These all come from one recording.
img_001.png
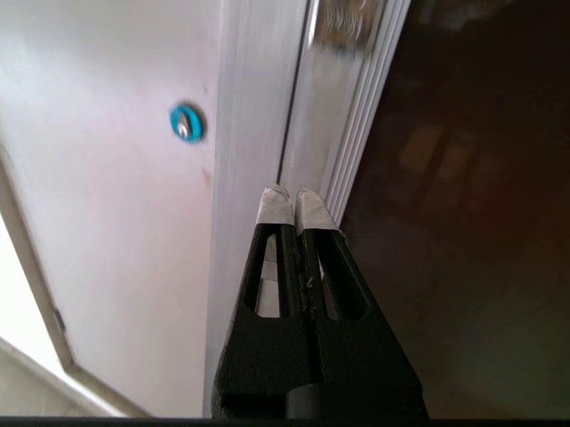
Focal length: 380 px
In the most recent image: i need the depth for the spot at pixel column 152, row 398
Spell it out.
one thousand thirty-eight millimetres

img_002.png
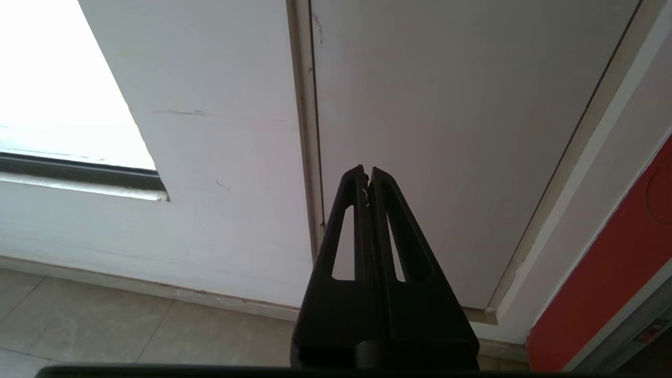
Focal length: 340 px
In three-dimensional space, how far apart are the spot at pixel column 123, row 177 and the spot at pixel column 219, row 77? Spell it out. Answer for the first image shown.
two hundred sixty-three millimetres

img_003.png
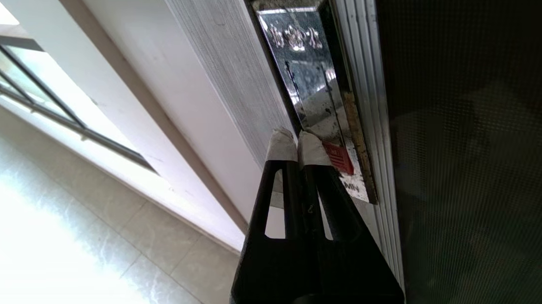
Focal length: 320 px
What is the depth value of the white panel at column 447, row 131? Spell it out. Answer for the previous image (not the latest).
six hundred seventy-three millimetres

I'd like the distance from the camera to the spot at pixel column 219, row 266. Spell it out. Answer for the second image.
one thousand one hundred seven millimetres

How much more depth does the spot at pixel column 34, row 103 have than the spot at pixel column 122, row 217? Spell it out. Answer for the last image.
four hundred fifty-eight millimetres

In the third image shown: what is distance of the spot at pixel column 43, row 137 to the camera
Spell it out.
three thousand two hundred ninety-eight millimetres

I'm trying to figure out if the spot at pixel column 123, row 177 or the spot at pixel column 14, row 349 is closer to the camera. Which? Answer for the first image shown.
the spot at pixel column 123, row 177

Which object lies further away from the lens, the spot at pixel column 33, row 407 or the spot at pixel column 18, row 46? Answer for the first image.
the spot at pixel column 33, row 407

